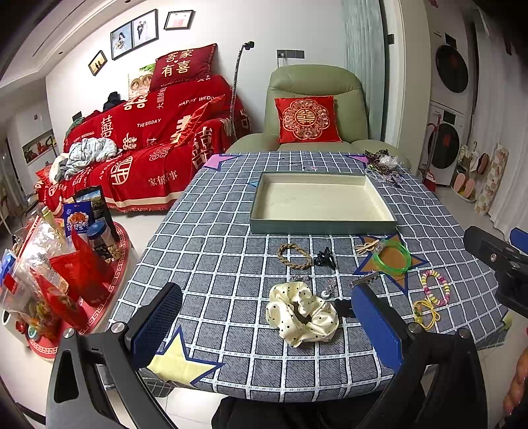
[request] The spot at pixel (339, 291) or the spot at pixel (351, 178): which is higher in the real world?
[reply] The spot at pixel (351, 178).
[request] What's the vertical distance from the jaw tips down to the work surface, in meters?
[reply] 0.150 meters.
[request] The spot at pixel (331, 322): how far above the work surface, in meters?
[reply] 0.018 meters.
